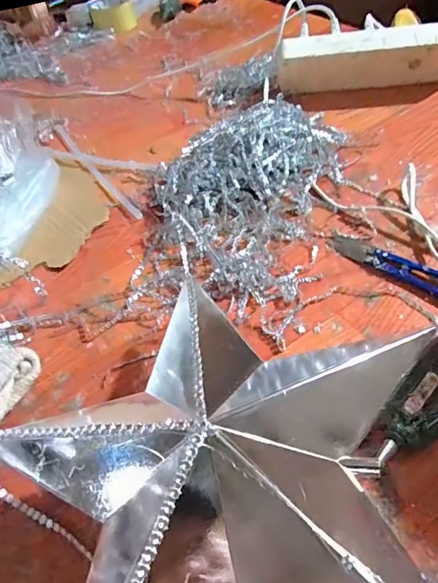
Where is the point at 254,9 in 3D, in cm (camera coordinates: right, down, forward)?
(6.9, -54.4, 84.5)

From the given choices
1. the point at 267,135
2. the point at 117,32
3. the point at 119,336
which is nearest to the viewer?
the point at 119,336

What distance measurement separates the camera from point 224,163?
45.4 cm

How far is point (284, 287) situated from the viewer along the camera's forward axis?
374 mm

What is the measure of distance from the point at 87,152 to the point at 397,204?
1.297 ft

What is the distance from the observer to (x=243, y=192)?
44.9 cm

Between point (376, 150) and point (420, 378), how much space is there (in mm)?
316

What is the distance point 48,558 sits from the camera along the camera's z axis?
26.9 cm

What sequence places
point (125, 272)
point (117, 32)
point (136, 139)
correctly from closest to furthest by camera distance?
1. point (125, 272)
2. point (136, 139)
3. point (117, 32)

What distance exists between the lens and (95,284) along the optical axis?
417mm

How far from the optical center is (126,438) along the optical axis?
21.1 centimetres

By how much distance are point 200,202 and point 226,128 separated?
0.311ft

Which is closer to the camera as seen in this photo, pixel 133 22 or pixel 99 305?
pixel 99 305

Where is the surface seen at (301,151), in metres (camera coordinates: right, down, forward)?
(0.088, -0.150, 0.470)

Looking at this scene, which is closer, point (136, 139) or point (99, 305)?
point (99, 305)

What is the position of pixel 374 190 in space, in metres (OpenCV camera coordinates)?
(0.158, -0.103, 0.446)

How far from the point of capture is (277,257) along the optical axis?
396 mm

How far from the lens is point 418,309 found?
13.41 inches

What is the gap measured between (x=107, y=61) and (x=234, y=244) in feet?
1.846

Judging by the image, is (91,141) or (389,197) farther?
(91,141)

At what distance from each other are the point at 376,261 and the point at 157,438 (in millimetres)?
254

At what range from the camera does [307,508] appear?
180 millimetres

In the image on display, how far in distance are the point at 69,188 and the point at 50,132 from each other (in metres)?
0.156
